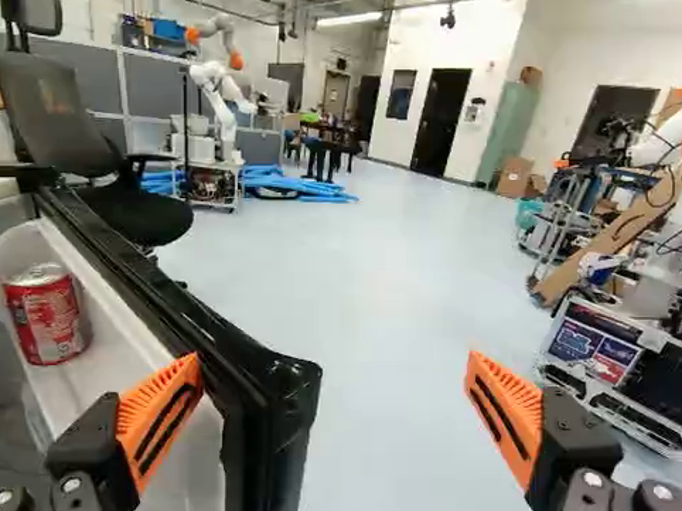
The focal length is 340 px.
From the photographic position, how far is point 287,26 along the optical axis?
7681 millimetres

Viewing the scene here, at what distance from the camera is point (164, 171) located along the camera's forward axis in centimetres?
349.7

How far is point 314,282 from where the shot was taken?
2.048 meters

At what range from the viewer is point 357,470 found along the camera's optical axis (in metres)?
0.920

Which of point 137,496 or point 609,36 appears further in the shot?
point 609,36

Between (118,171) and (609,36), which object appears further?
(609,36)

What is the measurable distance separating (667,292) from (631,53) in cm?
638.4

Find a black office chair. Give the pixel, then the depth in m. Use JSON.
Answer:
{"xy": [58, 118], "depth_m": 1.323}

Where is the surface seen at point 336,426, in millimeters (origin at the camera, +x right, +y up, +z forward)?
(-16, -557, 1052)

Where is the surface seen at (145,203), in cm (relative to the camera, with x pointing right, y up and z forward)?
(-87.4, 23.0, 150.9)

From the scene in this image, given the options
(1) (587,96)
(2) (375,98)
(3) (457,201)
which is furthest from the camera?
(2) (375,98)

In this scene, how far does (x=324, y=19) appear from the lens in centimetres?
760.6

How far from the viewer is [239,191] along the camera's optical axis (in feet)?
11.424

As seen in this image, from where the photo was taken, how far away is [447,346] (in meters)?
1.625

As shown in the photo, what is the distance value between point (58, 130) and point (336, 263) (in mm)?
1584

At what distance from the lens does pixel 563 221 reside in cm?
287.8

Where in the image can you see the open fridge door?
(275, 428)

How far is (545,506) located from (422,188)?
6177 millimetres

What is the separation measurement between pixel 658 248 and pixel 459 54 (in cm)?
683.6
